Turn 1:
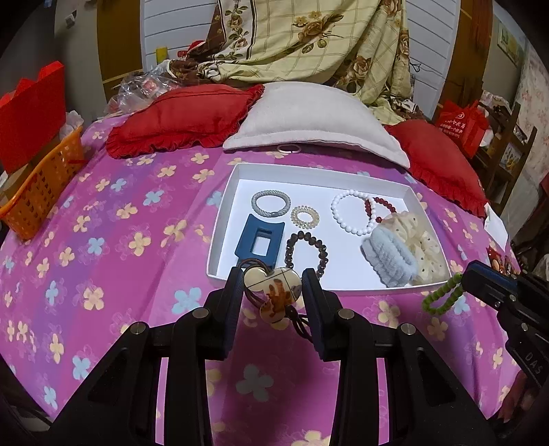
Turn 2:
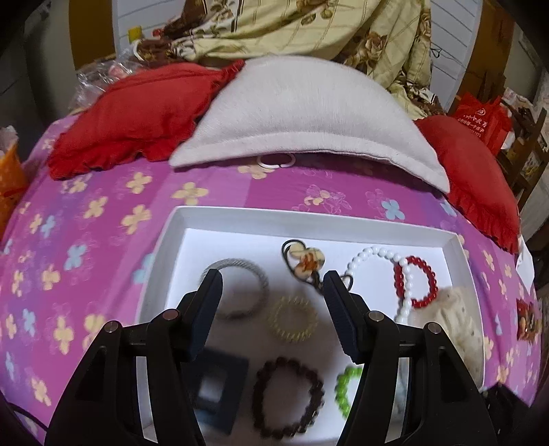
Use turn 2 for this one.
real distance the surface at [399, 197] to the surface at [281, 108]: 21 cm
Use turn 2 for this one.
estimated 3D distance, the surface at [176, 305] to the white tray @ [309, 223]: 14 cm
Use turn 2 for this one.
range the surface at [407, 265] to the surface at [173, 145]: 33 cm
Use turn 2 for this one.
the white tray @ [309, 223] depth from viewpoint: 20 cm
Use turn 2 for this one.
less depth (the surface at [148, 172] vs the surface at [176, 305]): the surface at [176, 305]
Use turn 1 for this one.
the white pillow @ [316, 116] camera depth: 39 cm
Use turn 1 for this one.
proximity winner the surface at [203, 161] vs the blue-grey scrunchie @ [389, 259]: the blue-grey scrunchie @ [389, 259]
